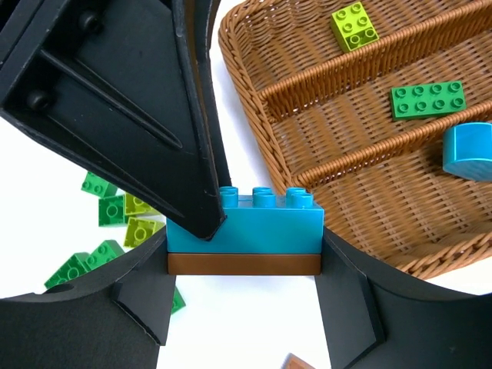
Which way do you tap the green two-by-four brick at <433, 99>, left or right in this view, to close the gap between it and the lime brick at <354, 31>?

Left

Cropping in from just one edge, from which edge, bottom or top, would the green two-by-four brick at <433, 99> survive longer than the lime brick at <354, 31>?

Top

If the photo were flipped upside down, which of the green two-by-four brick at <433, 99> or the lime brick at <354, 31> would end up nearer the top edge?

The green two-by-four brick

